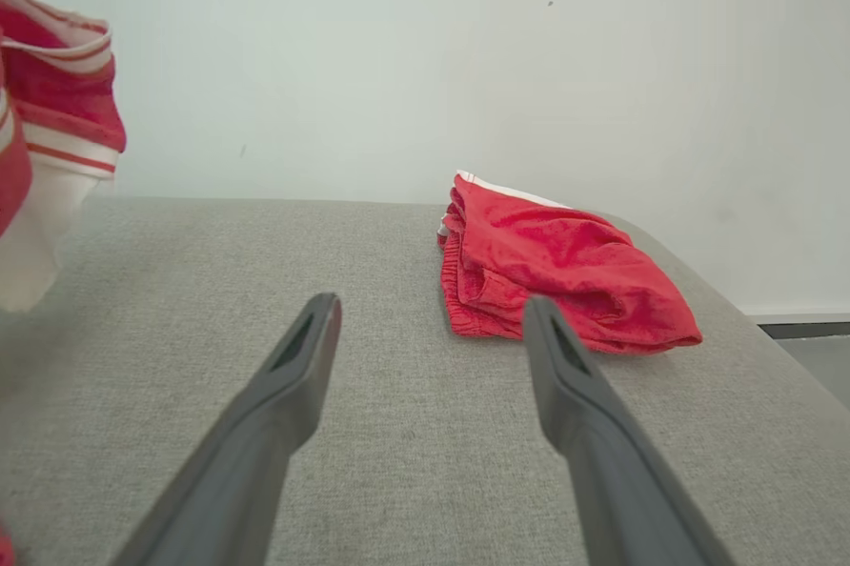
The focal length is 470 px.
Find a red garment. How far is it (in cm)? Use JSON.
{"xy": [579, 248], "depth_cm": 33.2}
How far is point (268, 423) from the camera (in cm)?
7.3
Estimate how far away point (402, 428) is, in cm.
22.1
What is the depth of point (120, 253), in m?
0.32
